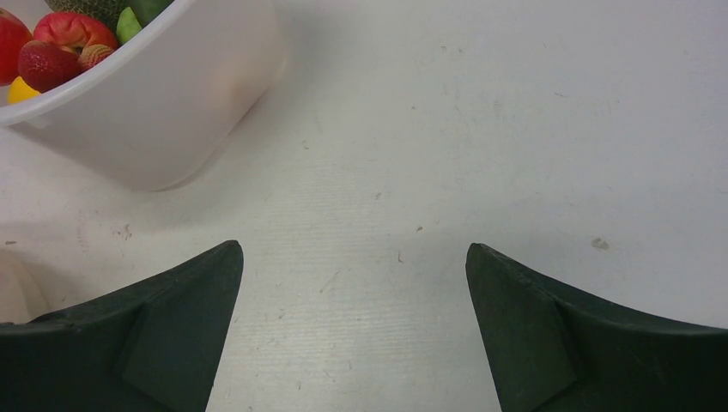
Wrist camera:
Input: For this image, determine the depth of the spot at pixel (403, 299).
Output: 0.277 metres.
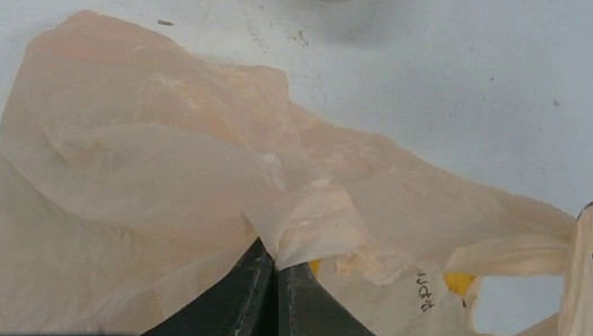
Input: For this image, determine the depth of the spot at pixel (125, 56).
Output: 0.356 metres.
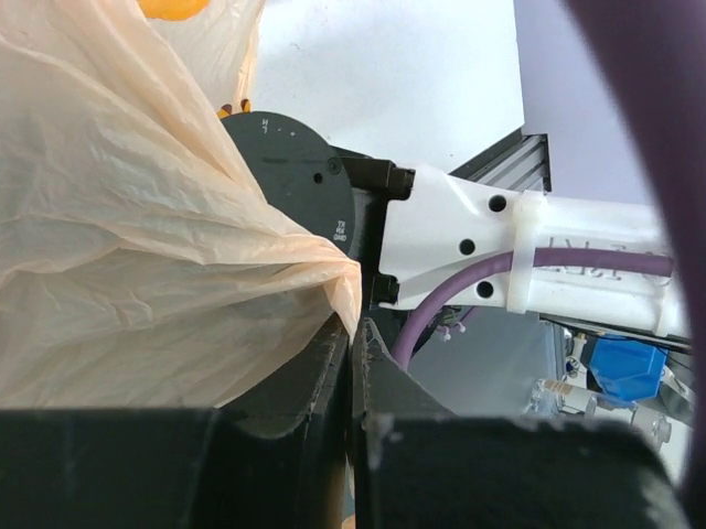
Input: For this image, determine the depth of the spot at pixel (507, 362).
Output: 0.745 metres.
